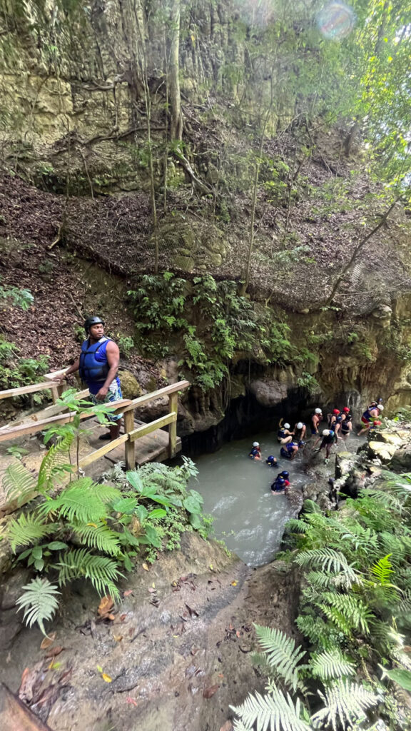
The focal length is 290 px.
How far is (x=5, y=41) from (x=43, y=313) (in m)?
8.82

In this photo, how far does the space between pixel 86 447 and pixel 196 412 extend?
15.7 ft

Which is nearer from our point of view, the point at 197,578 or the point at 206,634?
the point at 206,634

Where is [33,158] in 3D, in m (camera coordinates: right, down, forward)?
(-5.90, -7.11, 9.81)

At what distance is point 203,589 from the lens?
3650 millimetres

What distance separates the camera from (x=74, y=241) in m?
8.91

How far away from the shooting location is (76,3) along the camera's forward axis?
659cm

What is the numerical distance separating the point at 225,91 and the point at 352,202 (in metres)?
8.17

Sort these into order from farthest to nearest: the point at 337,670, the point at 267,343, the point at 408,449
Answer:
1. the point at 267,343
2. the point at 408,449
3. the point at 337,670

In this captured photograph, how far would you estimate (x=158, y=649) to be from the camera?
272 cm

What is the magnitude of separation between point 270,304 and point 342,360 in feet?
13.0

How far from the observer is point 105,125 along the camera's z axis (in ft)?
36.6

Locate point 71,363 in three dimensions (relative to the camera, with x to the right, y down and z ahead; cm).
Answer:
(-326, -4, 696)

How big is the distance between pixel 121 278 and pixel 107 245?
1.25 metres

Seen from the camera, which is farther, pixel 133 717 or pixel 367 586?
pixel 367 586

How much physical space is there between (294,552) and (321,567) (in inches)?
36.8

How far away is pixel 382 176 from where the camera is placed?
909cm

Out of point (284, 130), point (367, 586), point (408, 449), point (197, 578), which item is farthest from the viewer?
point (284, 130)

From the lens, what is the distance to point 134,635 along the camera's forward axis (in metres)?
2.76

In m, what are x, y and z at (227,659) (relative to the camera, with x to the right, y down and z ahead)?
(0.22, 2.91, 2.83)

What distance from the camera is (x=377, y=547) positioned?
3129 mm

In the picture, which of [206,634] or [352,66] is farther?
[352,66]

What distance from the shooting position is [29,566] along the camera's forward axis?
272cm
